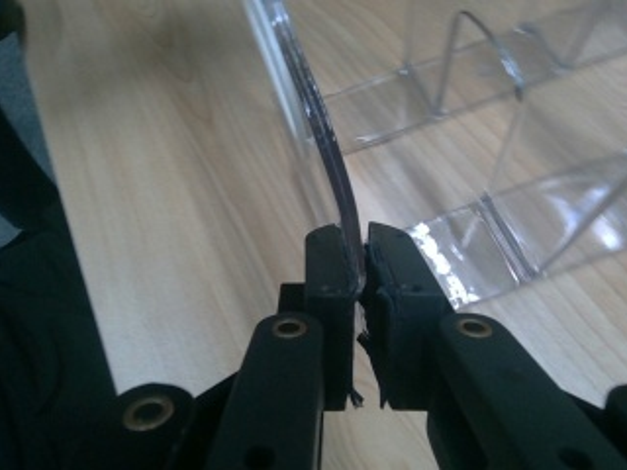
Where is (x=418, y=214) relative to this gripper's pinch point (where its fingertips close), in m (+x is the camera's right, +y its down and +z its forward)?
(0.043, -0.017, 0.102)

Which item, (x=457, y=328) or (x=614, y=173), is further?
(x=614, y=173)

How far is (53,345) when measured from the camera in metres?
0.299

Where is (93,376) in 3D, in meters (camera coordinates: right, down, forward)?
(-0.151, 0.097, 0.291)

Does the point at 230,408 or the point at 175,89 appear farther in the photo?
the point at 175,89

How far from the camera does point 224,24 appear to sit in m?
0.294

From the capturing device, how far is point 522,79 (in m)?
0.239

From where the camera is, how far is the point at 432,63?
253mm

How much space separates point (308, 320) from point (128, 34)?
31.1cm

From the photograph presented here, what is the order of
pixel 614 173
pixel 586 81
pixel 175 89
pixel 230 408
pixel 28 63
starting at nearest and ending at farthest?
pixel 230 408
pixel 614 173
pixel 586 81
pixel 175 89
pixel 28 63

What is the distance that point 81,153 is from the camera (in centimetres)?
26.5

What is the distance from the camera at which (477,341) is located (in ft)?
0.223

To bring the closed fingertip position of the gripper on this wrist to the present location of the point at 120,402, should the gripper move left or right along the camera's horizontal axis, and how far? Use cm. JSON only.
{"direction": "left", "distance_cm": 3.6}

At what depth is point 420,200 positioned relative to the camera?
218 mm

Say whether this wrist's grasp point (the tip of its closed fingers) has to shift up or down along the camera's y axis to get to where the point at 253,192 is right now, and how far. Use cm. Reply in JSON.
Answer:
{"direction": "up", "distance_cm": 2.9}

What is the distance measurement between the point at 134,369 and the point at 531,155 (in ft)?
0.741

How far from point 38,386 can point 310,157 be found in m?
0.236

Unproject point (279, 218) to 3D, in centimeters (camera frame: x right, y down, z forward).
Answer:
(-1.8, -0.9, 22.6)

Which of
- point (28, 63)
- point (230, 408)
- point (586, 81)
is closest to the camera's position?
point (230, 408)

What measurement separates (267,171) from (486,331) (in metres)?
0.184

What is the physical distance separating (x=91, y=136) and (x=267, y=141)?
0.117 meters

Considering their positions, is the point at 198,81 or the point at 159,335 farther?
the point at 198,81

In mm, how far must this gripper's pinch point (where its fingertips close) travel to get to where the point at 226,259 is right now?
121

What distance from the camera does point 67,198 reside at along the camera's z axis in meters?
0.252

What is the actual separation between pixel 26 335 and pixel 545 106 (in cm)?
36.6

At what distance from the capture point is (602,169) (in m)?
0.210

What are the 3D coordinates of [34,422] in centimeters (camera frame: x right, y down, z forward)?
(-17.7, 11.9, 26.9)
